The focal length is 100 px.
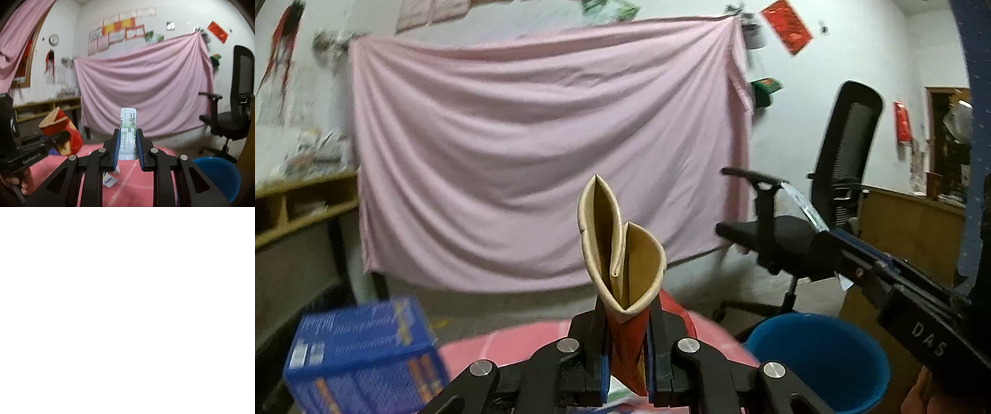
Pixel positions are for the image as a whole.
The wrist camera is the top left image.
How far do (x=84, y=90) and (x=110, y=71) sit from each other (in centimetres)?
46.7

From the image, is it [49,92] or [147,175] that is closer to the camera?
[147,175]

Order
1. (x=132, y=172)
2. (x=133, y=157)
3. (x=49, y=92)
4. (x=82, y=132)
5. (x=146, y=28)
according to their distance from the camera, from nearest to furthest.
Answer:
(x=133, y=157), (x=132, y=172), (x=146, y=28), (x=49, y=92), (x=82, y=132)

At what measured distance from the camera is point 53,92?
115.0 centimetres

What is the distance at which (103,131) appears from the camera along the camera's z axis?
1.241m

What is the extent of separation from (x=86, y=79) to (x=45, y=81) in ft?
2.137

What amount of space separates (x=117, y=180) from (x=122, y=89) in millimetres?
987

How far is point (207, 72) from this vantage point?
76.0 cm

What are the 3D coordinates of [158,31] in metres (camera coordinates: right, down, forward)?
(0.396, -0.931, 0.909)

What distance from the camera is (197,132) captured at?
3.023 feet

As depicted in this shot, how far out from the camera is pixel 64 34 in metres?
1.153

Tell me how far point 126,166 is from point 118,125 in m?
0.897

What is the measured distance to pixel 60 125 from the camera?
0.439 ft

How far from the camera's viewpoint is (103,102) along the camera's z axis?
1.211 metres

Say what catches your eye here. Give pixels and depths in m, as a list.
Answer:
- pink sheet (143, 89): 1.040 m

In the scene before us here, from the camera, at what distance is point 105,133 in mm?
1241

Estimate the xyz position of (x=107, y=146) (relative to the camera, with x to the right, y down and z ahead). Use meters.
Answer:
(-0.018, 0.037, 0.082)

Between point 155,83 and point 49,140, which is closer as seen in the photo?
point 49,140
